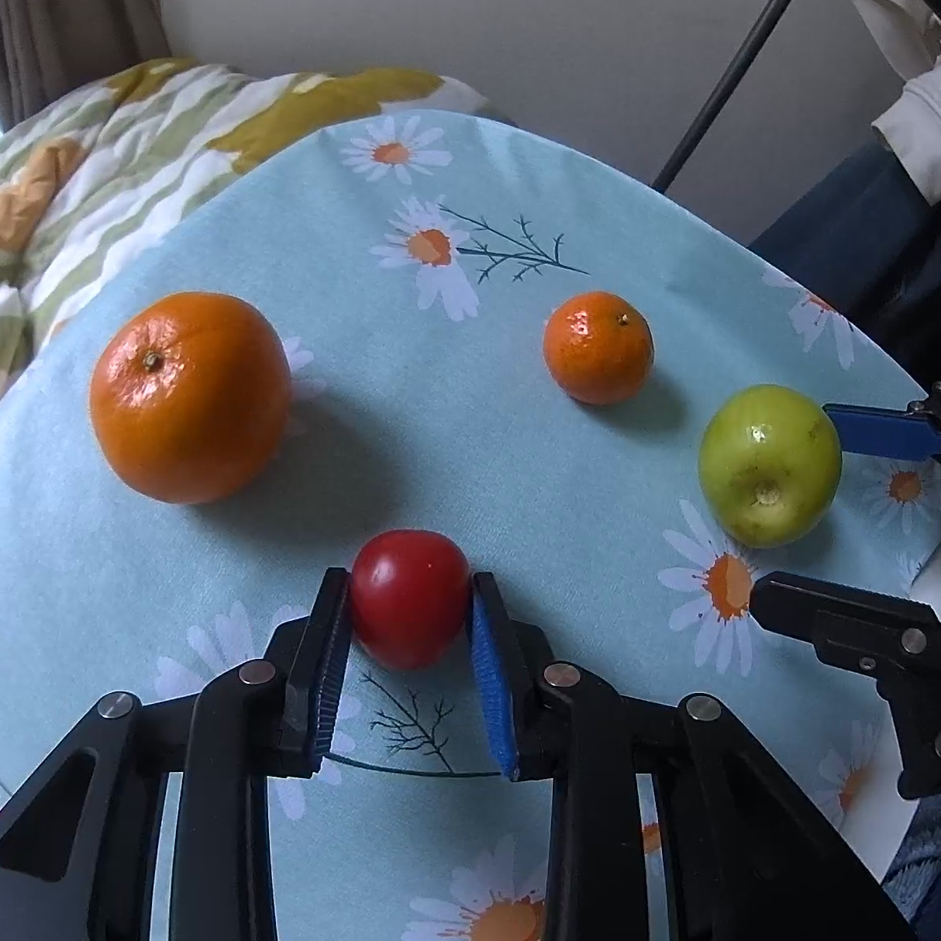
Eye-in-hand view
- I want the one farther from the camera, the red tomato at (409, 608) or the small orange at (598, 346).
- The small orange
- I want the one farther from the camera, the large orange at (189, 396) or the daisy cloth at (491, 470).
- The daisy cloth
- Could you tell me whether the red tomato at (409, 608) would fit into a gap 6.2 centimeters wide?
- Yes
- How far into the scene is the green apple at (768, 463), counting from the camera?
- 11.0 centimeters
